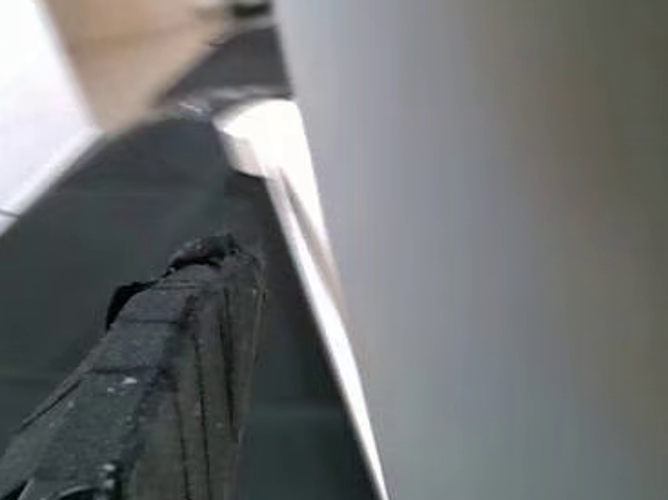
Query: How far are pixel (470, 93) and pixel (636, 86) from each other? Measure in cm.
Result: 1.1
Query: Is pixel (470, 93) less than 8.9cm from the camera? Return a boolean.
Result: True
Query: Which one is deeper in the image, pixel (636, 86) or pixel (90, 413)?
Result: pixel (90, 413)
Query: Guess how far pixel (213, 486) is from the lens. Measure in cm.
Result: 7.9
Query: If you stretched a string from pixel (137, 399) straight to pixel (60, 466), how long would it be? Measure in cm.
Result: 0.8
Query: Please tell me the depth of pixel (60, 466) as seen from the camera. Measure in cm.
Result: 6.6
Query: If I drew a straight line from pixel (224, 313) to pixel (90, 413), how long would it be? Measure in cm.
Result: 2.2
